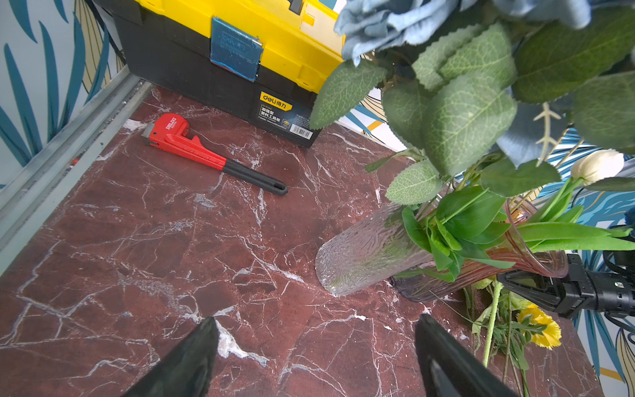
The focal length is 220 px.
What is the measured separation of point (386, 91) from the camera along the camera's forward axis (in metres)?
0.130

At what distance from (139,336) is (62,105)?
0.334m

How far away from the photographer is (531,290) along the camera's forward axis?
0.371 meters

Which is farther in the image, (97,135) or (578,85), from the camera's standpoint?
(97,135)

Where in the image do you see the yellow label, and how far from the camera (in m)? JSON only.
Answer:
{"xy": [275, 101], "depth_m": 0.379}

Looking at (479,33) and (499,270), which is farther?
(499,270)

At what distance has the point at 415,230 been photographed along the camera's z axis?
17.8cm

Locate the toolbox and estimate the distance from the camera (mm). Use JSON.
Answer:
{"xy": [192, 65], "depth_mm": 342}

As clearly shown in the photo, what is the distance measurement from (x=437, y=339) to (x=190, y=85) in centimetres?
44.6

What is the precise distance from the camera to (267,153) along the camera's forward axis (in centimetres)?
42.0

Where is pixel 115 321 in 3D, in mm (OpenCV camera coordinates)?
(-215, 124, 237)

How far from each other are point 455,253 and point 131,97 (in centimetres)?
51.0

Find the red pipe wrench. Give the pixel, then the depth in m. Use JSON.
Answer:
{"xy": [185, 144], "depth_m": 0.342}

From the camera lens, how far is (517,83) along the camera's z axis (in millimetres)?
116

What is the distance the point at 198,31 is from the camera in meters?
0.292

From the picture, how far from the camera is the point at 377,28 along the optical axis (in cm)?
10.6

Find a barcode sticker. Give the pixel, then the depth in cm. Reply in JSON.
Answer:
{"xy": [301, 131], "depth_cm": 42.5}

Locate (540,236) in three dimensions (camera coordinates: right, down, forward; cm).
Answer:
(27.4, 4.4, 27.1)

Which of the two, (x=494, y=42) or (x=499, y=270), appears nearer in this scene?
(x=494, y=42)

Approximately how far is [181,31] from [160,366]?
368 millimetres

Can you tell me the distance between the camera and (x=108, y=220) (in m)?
0.272
